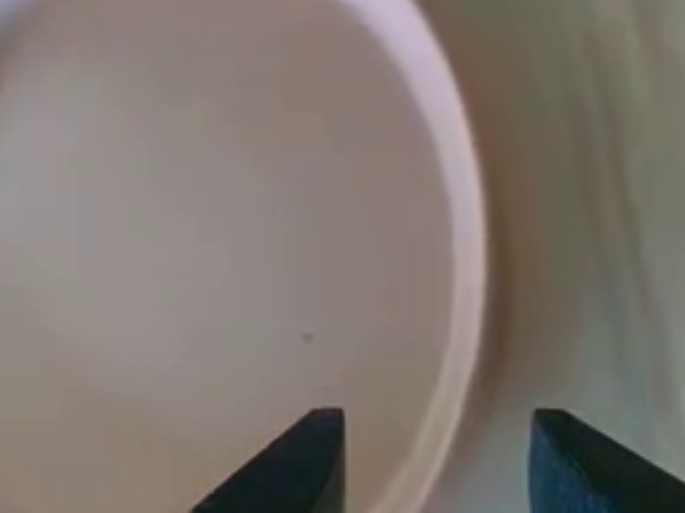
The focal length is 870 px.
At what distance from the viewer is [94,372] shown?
0.22 m

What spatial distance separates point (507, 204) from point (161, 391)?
0.306 ft

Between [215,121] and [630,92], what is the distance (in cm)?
9.5

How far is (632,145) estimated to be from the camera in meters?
0.17

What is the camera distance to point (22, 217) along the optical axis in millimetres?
230

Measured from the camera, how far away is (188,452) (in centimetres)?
20.3

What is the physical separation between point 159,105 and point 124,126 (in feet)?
0.04

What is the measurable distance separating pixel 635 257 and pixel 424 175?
0.155 ft

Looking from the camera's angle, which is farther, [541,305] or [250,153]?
[250,153]

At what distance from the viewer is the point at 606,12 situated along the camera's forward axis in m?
0.17

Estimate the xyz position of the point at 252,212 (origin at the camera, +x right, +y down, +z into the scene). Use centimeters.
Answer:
(-2.1, -1.0, 20.2)

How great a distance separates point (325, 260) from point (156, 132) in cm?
5.6

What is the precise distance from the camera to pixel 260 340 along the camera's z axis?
19.8 cm

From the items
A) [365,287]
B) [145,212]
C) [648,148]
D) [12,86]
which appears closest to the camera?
[648,148]

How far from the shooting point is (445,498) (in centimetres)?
17.8

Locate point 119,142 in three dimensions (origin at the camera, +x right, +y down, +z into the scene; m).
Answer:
(-0.056, -0.028, 0.220)

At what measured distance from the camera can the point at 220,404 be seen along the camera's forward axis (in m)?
0.20

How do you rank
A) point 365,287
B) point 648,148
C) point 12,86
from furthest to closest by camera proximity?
point 12,86
point 365,287
point 648,148

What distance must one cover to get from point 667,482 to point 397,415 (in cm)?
10.4

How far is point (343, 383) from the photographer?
0.619 feet

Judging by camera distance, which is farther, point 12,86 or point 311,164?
point 12,86

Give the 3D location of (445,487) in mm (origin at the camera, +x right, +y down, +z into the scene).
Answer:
(21, 48, 178)

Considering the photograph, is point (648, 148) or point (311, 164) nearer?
point (648, 148)
